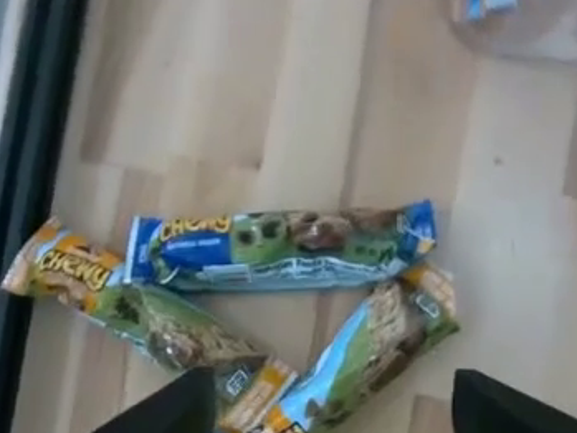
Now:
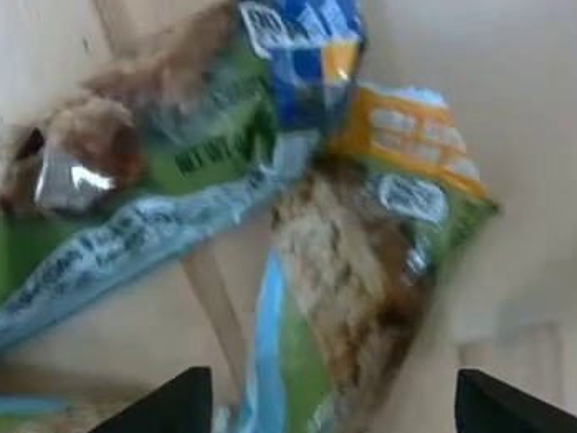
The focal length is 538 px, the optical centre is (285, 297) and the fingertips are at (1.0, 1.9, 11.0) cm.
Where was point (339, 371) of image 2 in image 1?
[372, 356]
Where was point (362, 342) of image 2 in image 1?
[387, 350]
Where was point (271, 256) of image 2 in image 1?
[364, 304]
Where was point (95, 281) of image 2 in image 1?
[288, 279]
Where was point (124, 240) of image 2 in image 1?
[313, 269]
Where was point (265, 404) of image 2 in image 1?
[332, 355]
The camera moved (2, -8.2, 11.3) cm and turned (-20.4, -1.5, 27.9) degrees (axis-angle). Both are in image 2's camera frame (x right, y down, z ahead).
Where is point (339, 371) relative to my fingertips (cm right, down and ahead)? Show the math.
Same point in image 1: (372, 356)
Lens distortion: small
Without the rotation = (372, 356) rotated by (20.4, 1.5, -27.9) degrees = (361, 115)
Shift in y = 115 - 371 = -256 px
Pixels from centre = 115 - 297 = -182 px
Depth = (focal length · move down - pixels from centre · move ahead) / shift = (538 · (-8.2) - (-182) · 11.3) / (-256) = (-4411.6 - (-2056.6)) / (-256) = -2355 / (-256) = 9.2 cm
Right of the camera = (x - centre x) · depth / focal length = (339 - 285) · 9.2 / 538 = 0.9 cm
Down from the camera = (y - centre y) · depth / focal length = (371 - 297) · 9.2 / 538 = 1.3 cm
Offset = (right, down, depth) - fingertips = (0.9, 1.3, 9.2) - (1.0, 1.9, 11.0) = (-0.1, -0.6, -1.8) cm
Between the fingers? maybe
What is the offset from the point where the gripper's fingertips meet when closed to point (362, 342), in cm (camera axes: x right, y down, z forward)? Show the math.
Same point in image 1: (387, 350)
Lens distortion: small
Without the rotation = (387, 350) rotated by (20.4, 1.5, -27.9) degrees = (372, 101)
Shift in y = 101 - 342 = -241 px
Pixels from centre = 101 - 297 = -196 px
Depth = (focal length · move down - pixels from centre · move ahead) / shift = (538 · (-8.2) - (-196) · 11.3) / (-241) = (-4411.6 - (-2214.8)) / (-241) = -2196.8 / (-241) = 9.1 cm
Right of the camera = (x - centre x) · depth / focal length = (362 - 285) · 9.1 / 538 = 1.3 cm
Down from the camera = (y - centre y) · depth / focal length = (342 - 297) · 9.1 / 538 = 0.8 cm
Offset = (right, down, depth) - fingertips = (1.3, 0.8, 9.1) - (1.0, 1.9, 11.0) = (0.3, -1.1, -1.9) cm
Between the fingers? maybe
